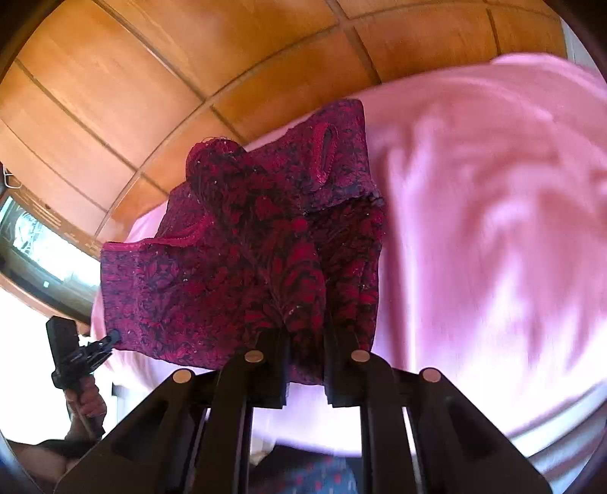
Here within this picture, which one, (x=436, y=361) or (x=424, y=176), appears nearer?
(x=436, y=361)

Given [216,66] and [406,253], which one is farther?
[216,66]

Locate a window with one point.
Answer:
(34, 243)

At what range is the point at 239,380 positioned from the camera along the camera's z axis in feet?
0.212

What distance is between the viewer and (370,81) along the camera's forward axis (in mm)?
409

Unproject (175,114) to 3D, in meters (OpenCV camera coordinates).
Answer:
(-0.340, -0.364, 0.469)

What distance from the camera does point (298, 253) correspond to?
0.390 feet

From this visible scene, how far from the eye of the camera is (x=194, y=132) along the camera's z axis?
1.733 ft

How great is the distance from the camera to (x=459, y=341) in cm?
12.3

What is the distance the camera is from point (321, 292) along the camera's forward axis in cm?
11.5

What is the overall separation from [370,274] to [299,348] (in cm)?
7.8

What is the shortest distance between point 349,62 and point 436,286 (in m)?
0.485

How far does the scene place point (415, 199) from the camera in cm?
18.8

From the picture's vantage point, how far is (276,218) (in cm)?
12.5

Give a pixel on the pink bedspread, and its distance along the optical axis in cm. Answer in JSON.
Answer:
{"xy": [493, 228], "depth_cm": 13.7}

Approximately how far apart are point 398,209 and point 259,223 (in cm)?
12.7

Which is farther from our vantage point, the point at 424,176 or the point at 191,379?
the point at 424,176

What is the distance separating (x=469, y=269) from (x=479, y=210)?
5.3 cm

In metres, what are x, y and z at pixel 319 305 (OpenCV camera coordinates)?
(0.007, 0.025, 0.111)
